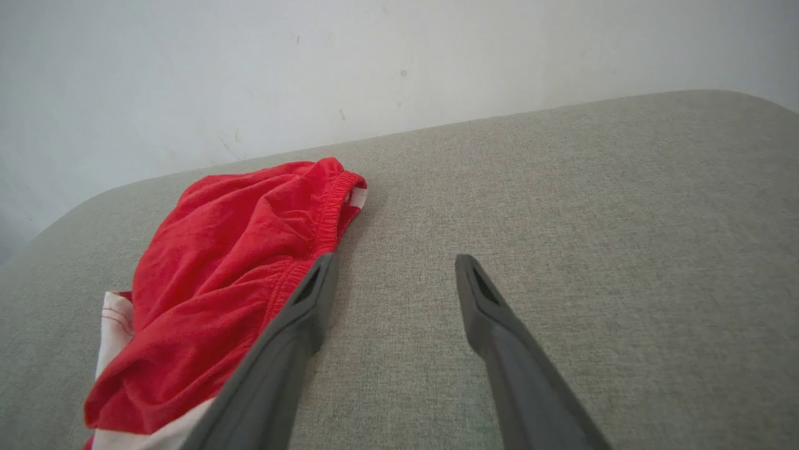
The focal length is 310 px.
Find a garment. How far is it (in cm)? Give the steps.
Location: (245, 233)
Endpoints: (94, 429), (305, 162)
Apparent span = sqrt((305 - 94)^2 + (429 - 162)^2) = 340 px
Actual span ≈ 22.1 cm
Depth = focal length * actual span / apparent span = 310 * 22.1 / 340 = 20.1 cm
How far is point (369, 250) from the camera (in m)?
0.23
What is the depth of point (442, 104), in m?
0.53
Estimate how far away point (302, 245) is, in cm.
21.0
